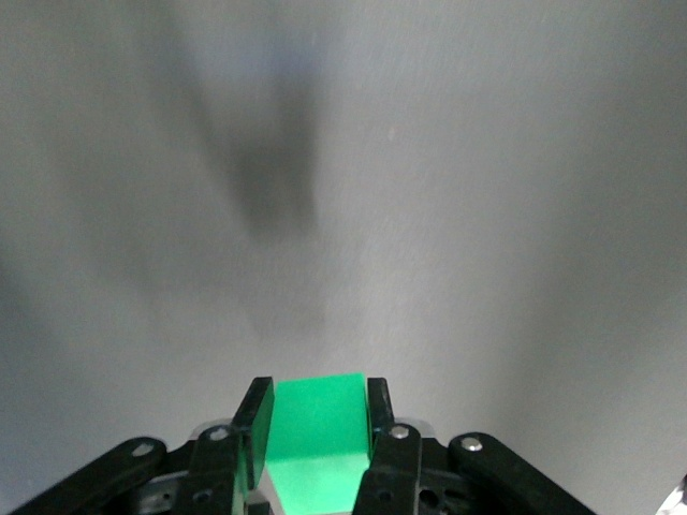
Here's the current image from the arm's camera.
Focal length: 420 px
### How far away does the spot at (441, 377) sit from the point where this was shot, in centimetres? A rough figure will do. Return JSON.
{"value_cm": 29}

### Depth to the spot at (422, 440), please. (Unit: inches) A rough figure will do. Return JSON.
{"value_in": 5}

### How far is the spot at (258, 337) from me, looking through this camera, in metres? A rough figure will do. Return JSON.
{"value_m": 0.26}

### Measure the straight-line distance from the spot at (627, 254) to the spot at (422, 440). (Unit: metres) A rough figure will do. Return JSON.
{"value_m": 0.20}

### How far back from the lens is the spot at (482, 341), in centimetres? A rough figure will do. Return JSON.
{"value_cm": 27}

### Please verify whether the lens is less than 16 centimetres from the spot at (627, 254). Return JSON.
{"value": false}

